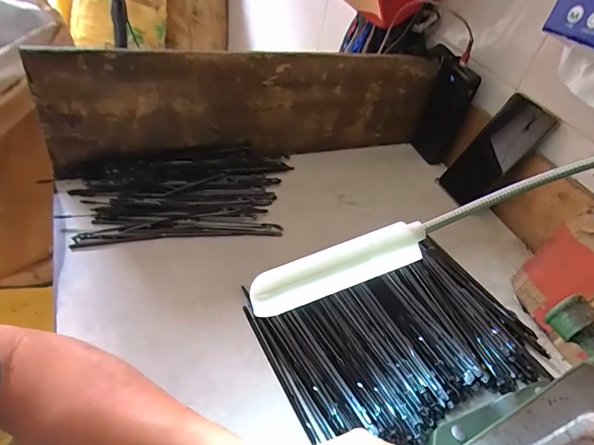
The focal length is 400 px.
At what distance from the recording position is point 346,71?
0.56m

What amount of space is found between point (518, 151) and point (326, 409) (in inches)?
16.52

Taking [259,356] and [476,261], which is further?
[476,261]

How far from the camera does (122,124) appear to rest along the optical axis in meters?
0.48

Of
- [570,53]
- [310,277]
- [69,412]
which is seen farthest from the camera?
[570,53]

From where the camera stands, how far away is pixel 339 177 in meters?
0.57

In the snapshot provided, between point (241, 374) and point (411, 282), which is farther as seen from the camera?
point (411, 282)

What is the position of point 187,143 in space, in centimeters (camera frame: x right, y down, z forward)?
(-14.9, -10.8, 54.2)

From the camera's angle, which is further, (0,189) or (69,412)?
(0,189)

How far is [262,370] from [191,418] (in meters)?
0.12

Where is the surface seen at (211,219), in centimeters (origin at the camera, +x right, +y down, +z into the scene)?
(-10.4, -0.4, 48.4)

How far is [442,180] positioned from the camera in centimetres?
62.6

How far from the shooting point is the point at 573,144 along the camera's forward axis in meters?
0.50

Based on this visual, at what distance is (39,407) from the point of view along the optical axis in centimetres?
24.8

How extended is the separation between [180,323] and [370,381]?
0.19 m

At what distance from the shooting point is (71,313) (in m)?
0.38

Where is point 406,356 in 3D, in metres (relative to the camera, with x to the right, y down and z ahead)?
(0.107, 0.131, 0.390)

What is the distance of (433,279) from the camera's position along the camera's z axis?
1.550ft

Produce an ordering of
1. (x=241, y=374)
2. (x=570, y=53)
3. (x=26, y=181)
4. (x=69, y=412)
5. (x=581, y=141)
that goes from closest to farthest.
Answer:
(x=69, y=412) → (x=241, y=374) → (x=570, y=53) → (x=581, y=141) → (x=26, y=181)

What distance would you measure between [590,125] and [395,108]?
0.27 m

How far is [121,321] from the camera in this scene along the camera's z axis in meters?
0.39

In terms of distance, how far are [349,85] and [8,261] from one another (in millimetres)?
614

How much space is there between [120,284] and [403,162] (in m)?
0.44
